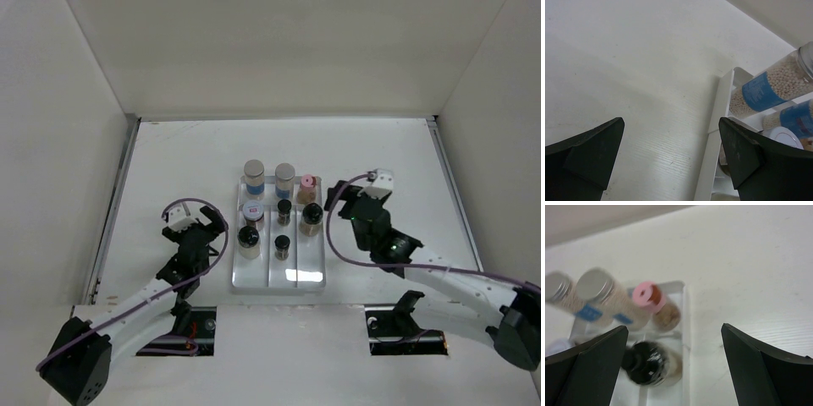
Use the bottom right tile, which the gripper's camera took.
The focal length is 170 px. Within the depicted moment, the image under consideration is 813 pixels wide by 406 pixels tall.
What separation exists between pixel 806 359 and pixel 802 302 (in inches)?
11.32

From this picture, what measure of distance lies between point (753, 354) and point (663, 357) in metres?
0.157

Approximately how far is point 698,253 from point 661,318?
8.13 inches

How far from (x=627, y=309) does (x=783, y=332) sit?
28.1 centimetres

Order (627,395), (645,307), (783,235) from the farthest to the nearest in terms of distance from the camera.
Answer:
(783,235) > (627,395) > (645,307)

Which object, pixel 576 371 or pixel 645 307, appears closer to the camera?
pixel 576 371

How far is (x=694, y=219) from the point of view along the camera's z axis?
47.4 centimetres

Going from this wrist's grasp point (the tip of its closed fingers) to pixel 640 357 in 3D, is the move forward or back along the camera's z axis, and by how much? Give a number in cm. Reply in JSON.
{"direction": "forward", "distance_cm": 5.4}

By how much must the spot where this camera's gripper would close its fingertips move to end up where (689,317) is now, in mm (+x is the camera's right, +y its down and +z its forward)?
(25, 1, 191)

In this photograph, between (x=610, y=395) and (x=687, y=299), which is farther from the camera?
(x=687, y=299)

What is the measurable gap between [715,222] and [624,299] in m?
0.330

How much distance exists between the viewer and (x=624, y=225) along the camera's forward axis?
1.835ft

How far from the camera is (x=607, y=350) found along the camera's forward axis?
0.108 meters

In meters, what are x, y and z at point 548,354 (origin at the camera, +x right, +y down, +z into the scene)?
(-0.227, 0.082, 0.282)

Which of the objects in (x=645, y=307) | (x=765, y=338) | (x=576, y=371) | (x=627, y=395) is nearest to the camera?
(x=576, y=371)

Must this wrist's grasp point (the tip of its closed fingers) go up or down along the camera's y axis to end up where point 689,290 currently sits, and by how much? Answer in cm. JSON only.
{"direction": "up", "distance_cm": 5.7}

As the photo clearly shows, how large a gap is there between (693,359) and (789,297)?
0.216 metres

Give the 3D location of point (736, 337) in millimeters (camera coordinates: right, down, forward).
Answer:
(38, 20, 109)

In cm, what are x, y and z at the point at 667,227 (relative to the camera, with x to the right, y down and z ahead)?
(-3.7, -23.7, 49.0)

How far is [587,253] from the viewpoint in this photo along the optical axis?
547 mm

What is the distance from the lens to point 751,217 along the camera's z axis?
1.371 ft

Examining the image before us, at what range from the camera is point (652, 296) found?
0.860 feet

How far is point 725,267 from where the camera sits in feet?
1.232

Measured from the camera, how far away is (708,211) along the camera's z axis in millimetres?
471

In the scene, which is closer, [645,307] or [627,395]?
[645,307]

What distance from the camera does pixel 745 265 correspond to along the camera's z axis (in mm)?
364

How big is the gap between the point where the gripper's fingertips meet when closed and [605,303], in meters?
0.158
